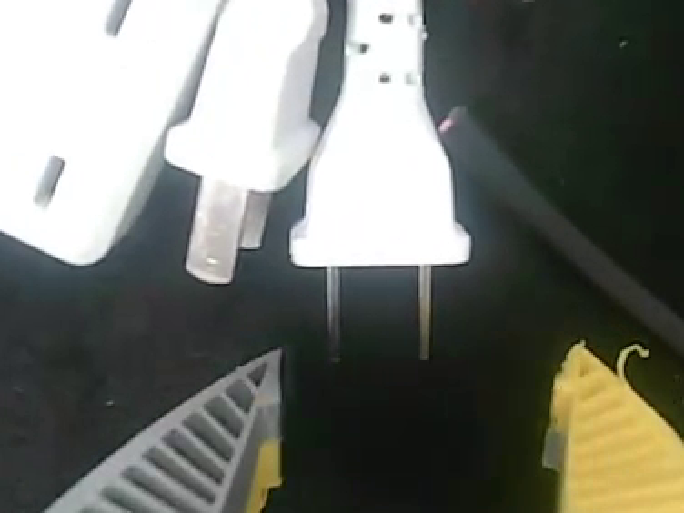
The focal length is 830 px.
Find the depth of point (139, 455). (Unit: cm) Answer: Around 10 cm.
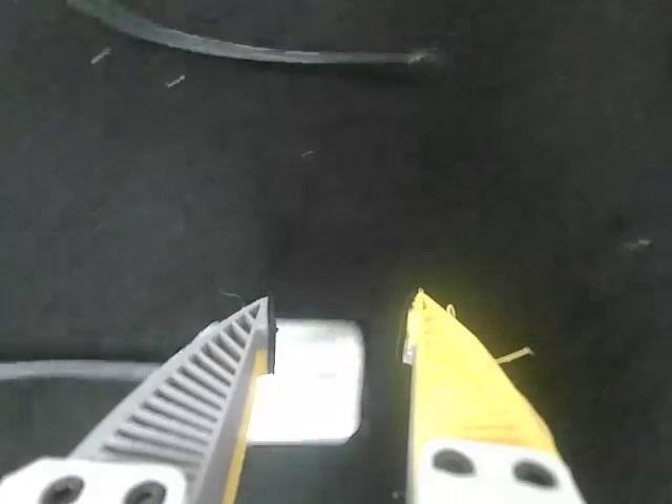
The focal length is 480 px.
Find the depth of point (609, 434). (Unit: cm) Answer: Around 17 cm.
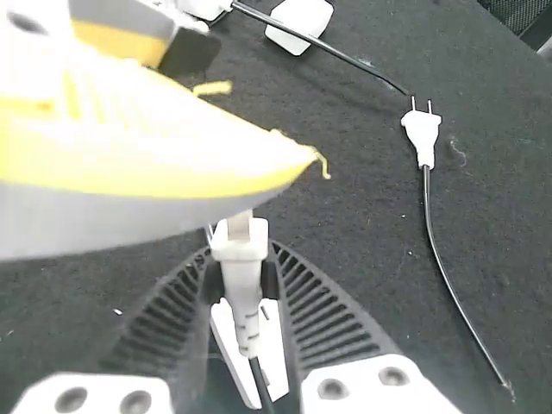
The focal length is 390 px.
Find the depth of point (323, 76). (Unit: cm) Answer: Around 27 cm.
